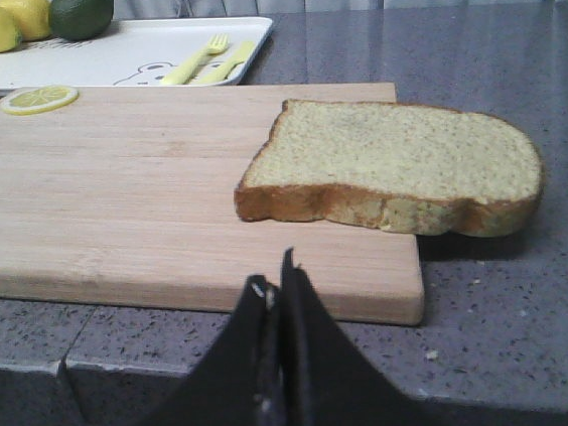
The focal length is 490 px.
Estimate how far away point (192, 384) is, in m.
0.072
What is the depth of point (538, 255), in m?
0.233
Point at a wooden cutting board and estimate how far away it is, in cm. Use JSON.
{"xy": [132, 186], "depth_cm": 28.0}
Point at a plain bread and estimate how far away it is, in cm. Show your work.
Position in the image: (392, 160)
Opposite edges: (255, 156), (542, 179)
Span in pixels = √((542 - 255)² + (179 - 156)²) = 288 px
True span ≈ 13.8 cm
Distance = focal length × true span / span in pixels = 490 × 13.8 / 288 = 23.5 cm
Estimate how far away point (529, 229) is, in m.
0.251
